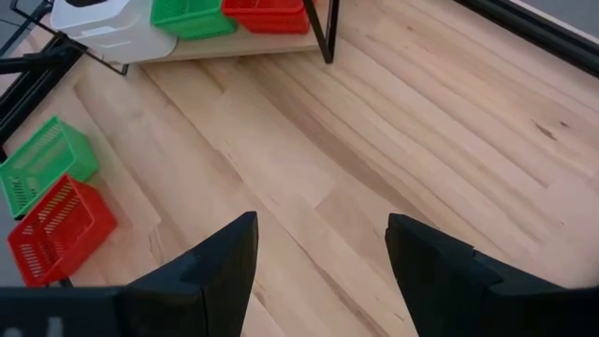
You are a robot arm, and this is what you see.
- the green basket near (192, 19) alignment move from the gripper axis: left by 15.5 centimeters and up by 10.6 centimeters
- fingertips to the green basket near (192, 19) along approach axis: 36.1 centimeters
